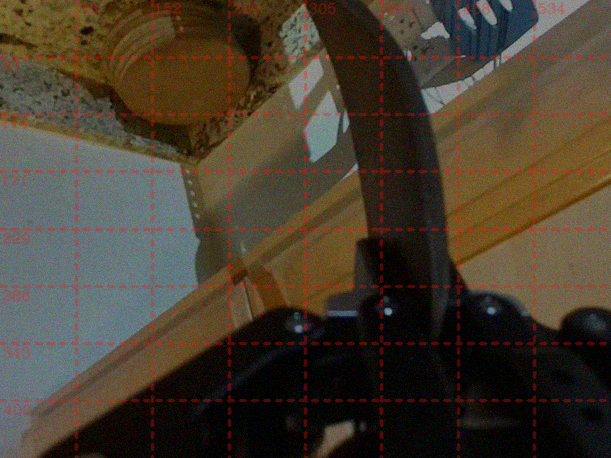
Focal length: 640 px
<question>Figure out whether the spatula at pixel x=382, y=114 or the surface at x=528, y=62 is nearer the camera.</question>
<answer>spatula at pixel x=382, y=114</answer>
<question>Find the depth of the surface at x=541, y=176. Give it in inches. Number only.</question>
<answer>11.2</answer>
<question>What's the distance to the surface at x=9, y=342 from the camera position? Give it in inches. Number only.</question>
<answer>25.9</answer>
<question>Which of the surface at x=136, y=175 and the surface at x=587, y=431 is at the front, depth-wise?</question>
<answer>surface at x=587, y=431</answer>
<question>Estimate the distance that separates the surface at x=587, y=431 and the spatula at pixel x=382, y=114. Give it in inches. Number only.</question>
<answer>3.6</answer>
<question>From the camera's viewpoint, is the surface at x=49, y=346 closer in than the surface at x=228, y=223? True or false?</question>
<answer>true</answer>
